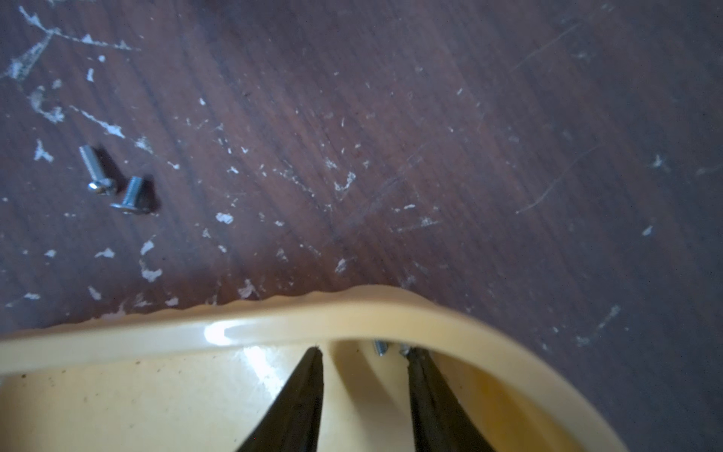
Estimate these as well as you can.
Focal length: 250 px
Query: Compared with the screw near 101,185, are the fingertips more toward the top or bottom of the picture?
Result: Bottom
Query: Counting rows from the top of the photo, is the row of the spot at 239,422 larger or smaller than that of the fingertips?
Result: Larger
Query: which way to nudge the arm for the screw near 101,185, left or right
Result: Left
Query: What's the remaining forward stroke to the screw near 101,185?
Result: 1.7 in
